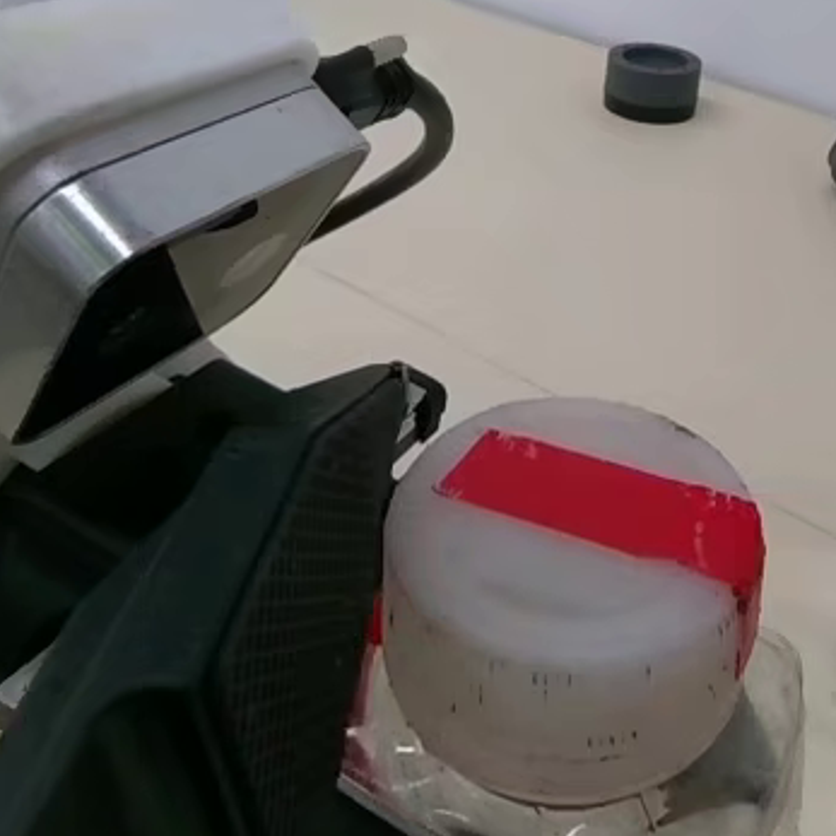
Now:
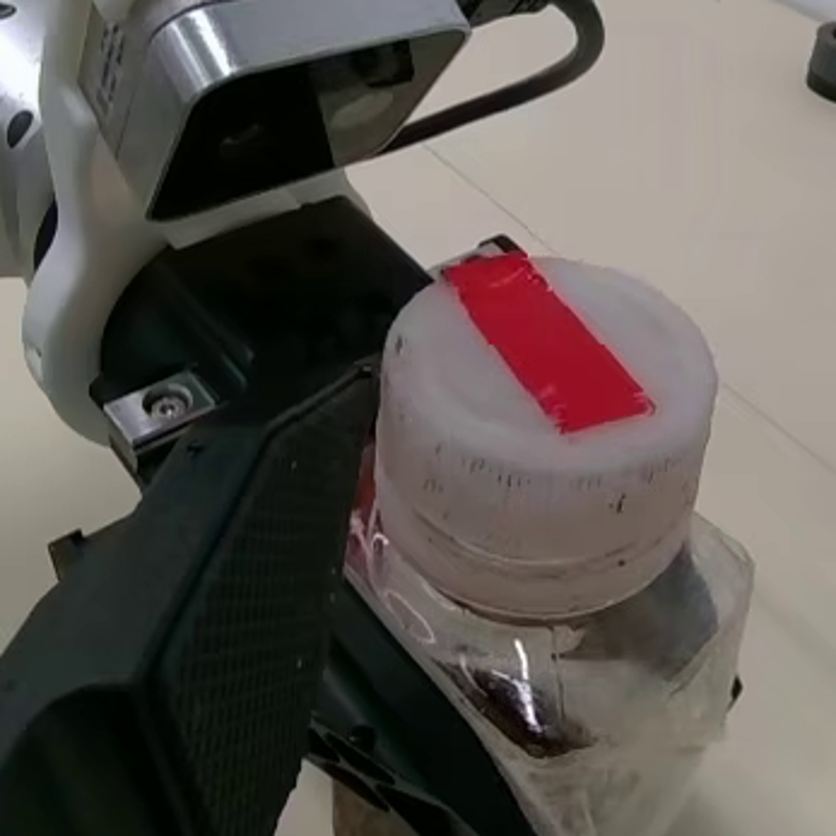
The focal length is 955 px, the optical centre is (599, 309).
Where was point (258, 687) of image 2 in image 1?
on the gripper
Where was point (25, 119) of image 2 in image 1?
out of view
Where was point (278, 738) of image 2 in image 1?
on the gripper
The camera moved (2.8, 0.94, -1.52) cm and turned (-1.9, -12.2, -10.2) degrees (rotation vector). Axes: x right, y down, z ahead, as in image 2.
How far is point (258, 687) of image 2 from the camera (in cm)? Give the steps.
Same point in image 1: it moves with the camera, so can't triangulate
Estimated depth ~ 6.9 cm
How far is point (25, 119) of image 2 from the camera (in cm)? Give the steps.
Same point in image 1: out of view, so can't triangulate
Estimated depth ~ 17.3 cm
